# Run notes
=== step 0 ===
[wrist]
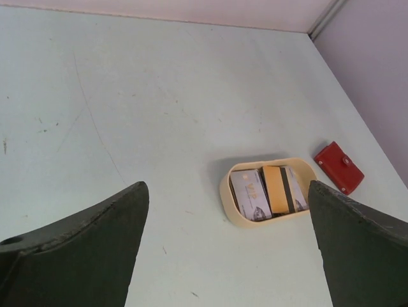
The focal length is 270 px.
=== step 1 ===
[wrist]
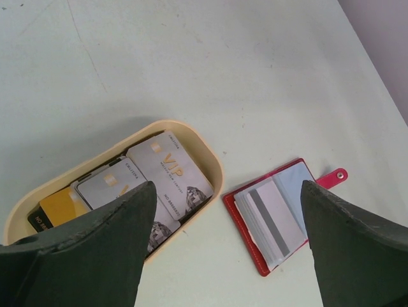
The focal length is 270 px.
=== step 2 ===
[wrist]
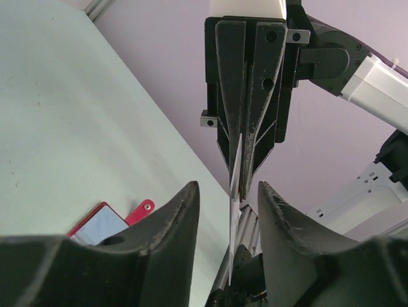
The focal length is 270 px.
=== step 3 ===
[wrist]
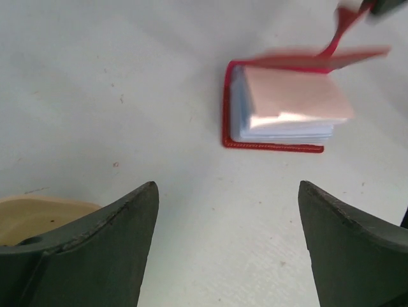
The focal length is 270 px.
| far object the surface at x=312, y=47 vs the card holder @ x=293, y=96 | surface at x=312, y=47 |
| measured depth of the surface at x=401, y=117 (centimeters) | 29.7 |
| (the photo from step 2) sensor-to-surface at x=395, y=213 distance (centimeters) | 69.8 |
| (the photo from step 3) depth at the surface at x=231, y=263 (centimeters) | 22.2 |
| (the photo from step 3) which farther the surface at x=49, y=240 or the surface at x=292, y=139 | surface at x=292, y=139 |
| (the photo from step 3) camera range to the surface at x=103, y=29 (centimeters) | 26.2 |
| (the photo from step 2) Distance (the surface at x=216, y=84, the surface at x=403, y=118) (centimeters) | 25.9 |
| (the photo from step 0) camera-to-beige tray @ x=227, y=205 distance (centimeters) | 42.8 |
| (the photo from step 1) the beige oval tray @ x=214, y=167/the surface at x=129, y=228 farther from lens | beige oval tray @ x=214, y=167 |
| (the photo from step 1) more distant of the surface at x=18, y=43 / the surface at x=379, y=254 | surface at x=18, y=43 |
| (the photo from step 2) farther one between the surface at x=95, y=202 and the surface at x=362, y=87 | surface at x=95, y=202 |
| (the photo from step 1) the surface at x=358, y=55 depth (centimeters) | 65.0 |
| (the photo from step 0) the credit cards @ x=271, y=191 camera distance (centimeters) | 46.0 |
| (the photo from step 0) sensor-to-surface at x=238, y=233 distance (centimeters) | 43.5 |
